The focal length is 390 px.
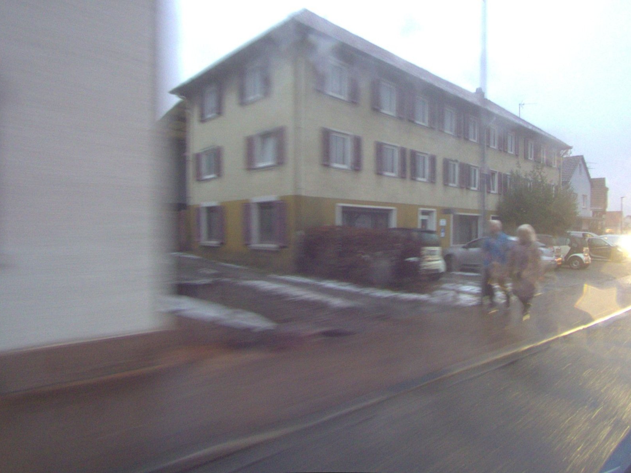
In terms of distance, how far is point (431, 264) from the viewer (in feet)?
36.2

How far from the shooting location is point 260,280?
10.8 metres

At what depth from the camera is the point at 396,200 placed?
619 inches

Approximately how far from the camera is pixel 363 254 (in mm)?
10189

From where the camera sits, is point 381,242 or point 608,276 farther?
point 608,276

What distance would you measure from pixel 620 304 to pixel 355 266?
6.25 meters

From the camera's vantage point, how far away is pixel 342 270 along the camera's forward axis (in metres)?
10.8

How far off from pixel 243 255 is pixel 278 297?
6144 millimetres

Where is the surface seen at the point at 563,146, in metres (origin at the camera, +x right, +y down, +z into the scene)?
(18.44, -6.41, 28.25)

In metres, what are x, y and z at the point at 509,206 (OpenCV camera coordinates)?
(10.92, -1.61, 21.57)

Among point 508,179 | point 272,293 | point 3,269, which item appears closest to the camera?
point 3,269

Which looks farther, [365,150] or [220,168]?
[220,168]

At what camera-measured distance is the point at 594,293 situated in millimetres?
9891

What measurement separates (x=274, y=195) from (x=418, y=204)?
6790 mm

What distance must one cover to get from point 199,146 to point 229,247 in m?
4.86

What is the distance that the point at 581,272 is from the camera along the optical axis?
15207 mm

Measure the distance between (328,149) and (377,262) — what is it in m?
5.03

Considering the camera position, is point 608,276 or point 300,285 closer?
point 300,285

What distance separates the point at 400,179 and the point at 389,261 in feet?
23.5

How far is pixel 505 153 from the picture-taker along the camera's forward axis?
72.6 feet

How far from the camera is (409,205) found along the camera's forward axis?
1627cm

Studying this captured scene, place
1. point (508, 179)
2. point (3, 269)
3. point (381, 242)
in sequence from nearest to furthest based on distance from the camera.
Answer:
point (3, 269) → point (381, 242) → point (508, 179)

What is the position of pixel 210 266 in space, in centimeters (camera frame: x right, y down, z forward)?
(-358, 99, 1350)
